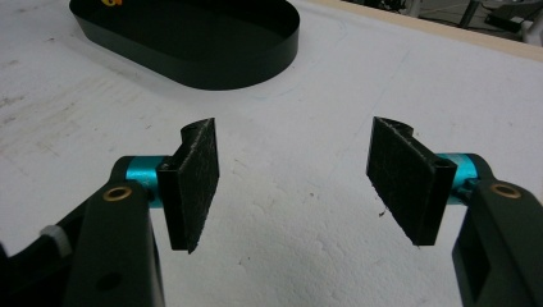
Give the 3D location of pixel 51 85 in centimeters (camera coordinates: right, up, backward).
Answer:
(-21.7, 6.7, -27.3)

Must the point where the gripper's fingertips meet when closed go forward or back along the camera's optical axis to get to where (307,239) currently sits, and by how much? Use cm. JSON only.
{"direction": "forward", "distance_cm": 5.2}

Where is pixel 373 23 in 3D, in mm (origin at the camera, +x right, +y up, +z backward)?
(123, 156, -333)

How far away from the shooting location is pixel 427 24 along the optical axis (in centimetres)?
32.8

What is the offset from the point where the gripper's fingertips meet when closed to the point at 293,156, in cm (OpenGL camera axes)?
(0.8, 0.4, -9.3)

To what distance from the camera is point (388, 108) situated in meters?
0.24

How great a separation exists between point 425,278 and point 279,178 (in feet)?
0.34

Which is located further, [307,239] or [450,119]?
[450,119]

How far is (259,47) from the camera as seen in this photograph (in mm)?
304

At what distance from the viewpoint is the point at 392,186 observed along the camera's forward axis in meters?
0.09

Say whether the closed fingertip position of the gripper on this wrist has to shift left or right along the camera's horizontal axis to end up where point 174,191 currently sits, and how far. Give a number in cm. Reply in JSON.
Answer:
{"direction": "left", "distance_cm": 3.5}

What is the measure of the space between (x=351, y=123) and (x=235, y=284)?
148 millimetres

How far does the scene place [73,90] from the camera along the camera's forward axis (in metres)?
0.27

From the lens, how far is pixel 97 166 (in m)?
0.20

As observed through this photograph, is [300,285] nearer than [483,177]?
No

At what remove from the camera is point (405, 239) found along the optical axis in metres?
0.16

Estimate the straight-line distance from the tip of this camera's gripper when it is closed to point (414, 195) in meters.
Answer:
0.05

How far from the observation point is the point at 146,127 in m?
0.23

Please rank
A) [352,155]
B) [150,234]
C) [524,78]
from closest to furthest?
[150,234] → [352,155] → [524,78]

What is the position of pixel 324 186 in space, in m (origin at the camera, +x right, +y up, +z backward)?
(0.036, -0.022, -0.189)

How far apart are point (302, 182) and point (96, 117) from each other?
0.616 feet

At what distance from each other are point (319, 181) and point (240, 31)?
225mm

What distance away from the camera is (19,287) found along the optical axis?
0.182 ft

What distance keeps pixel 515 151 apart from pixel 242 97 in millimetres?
216

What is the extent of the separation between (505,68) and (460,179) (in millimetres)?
272

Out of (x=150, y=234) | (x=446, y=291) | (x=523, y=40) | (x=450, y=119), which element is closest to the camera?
(x=150, y=234)
